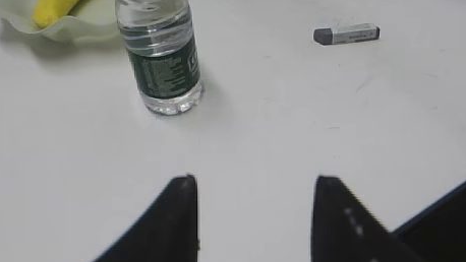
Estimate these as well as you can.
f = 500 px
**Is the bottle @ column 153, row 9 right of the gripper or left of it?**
Left.

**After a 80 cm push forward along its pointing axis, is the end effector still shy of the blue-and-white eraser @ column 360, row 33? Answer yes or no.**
No.

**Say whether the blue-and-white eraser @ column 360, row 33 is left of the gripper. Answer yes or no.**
No.

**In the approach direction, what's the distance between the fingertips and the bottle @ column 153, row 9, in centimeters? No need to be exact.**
26 cm.

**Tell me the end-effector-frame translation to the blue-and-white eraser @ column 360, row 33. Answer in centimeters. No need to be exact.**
11 cm to the right, 6 cm down and 38 cm forward.

